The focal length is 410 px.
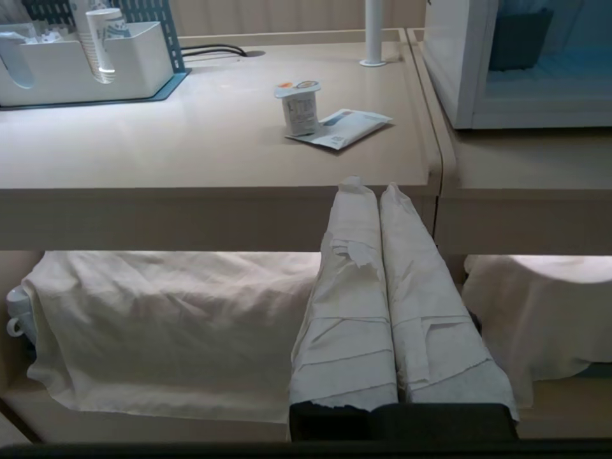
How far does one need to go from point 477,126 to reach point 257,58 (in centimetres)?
58.5

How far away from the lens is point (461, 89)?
0.48m

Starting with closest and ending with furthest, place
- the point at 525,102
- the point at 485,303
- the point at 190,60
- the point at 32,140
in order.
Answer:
the point at 525,102, the point at 32,140, the point at 485,303, the point at 190,60

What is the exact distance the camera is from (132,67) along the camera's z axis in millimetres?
716

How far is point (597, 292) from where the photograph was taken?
64.0cm

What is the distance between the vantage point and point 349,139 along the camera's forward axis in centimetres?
52.8

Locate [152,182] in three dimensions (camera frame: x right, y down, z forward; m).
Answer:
(-0.177, -0.055, 0.496)

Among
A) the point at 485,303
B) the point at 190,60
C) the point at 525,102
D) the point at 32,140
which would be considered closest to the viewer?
the point at 525,102

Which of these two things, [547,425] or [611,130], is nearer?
[611,130]

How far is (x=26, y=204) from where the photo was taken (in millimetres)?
527

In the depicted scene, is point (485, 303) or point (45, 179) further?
point (485, 303)

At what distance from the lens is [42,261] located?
2.971ft

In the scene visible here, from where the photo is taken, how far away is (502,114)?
1.630ft

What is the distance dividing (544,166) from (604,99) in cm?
12.4

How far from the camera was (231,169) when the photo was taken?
0.51 metres

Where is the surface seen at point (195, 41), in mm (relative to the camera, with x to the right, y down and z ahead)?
(-266, -455, 1032)

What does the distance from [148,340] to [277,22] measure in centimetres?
77.0

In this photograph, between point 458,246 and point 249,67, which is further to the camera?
point 249,67

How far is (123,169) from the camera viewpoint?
0.53 meters

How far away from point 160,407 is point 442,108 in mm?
731

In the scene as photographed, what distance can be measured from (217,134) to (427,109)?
0.29 metres

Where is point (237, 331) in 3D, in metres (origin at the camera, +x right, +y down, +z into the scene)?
(-0.125, 0.189, 0.777)

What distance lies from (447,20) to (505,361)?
57.3cm
